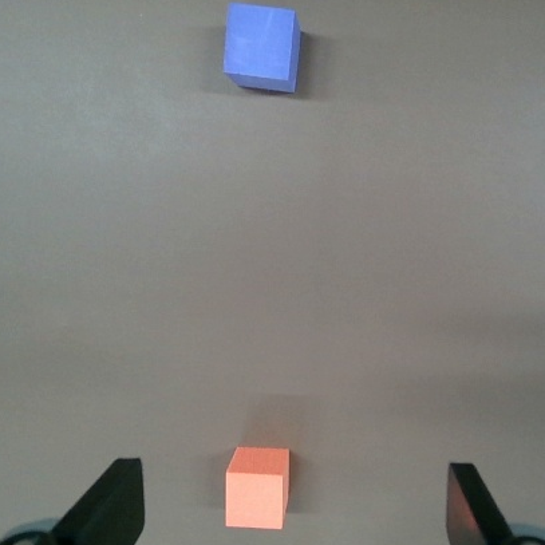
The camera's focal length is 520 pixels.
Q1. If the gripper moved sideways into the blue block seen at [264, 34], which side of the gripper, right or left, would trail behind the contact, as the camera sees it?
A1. right

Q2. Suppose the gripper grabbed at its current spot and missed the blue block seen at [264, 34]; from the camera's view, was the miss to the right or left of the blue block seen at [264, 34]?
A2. right

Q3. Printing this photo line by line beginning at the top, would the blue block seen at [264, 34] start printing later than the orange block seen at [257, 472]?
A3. no

